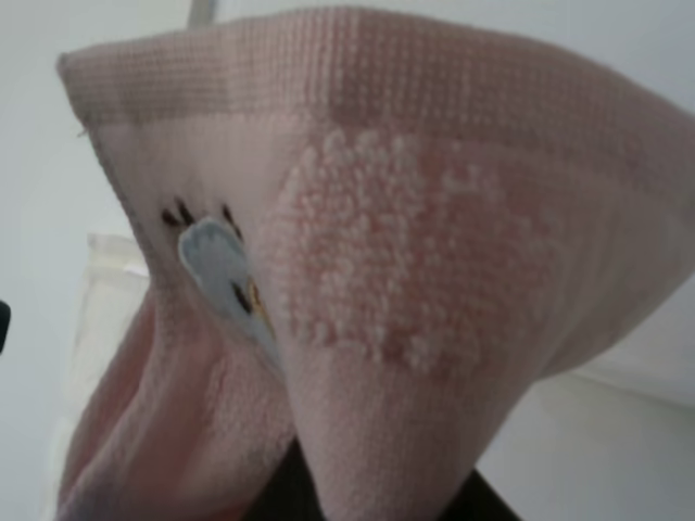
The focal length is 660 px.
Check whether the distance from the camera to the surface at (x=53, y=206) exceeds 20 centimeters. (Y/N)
Y
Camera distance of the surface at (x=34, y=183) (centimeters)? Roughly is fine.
That's 49 centimeters.
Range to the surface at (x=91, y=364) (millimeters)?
Looks like 438 millimeters.
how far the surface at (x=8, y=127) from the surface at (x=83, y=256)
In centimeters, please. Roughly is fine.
Around 14 centimeters.
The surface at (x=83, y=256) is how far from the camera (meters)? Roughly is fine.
Roughly 0.45 meters from the viewpoint.
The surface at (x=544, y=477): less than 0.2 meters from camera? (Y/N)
N
